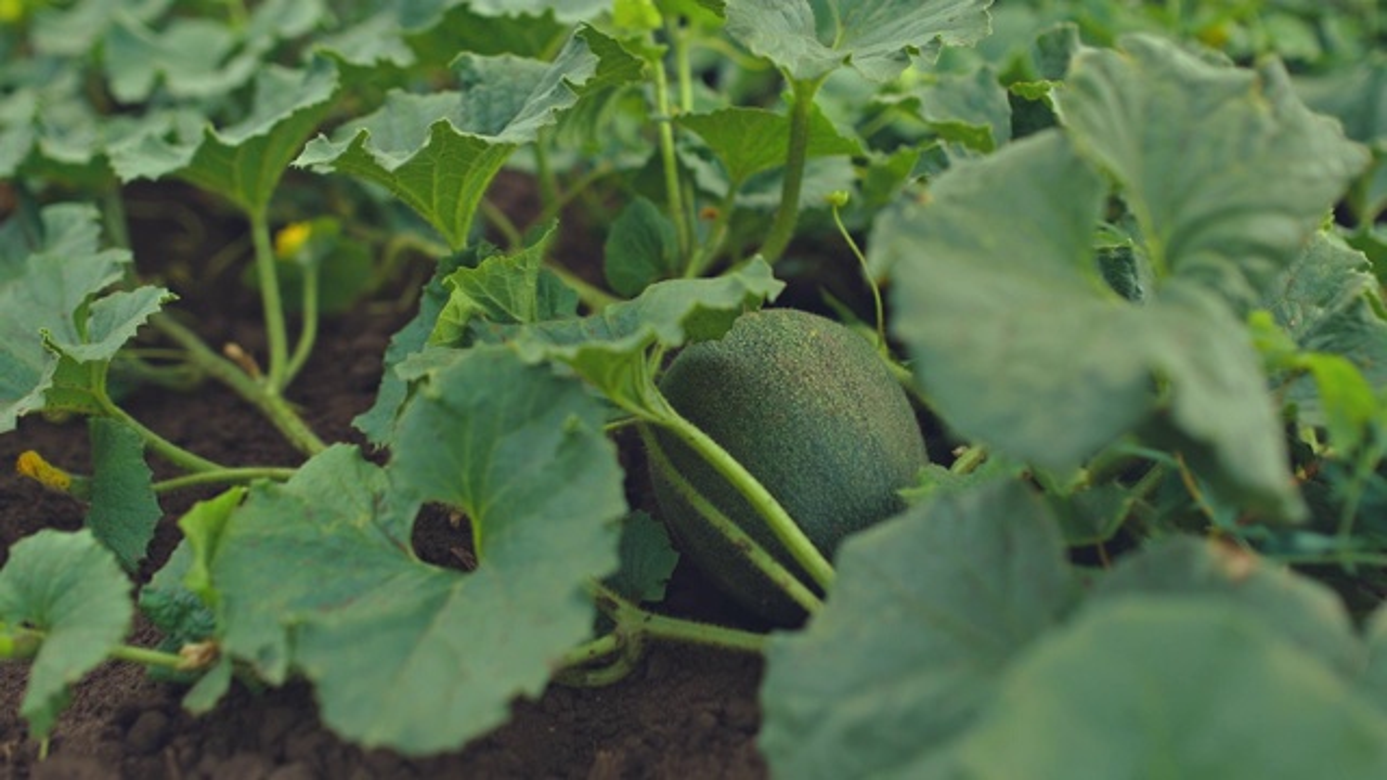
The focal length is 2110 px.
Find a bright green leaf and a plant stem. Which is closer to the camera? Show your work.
Bright green leaf: pixel (122, 492), depth ≈ 108.2 cm
Plant stem: pixel (670, 159), depth ≈ 123.6 cm
Compare the depths: 108.2 < 123.6
Closer: bright green leaf
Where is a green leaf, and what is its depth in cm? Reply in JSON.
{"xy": [1069, 328], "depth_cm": 80.9}
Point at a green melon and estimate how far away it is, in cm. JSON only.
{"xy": [785, 443], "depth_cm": 103.2}
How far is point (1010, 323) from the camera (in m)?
0.81
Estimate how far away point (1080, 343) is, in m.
0.80
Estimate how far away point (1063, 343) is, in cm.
80.1
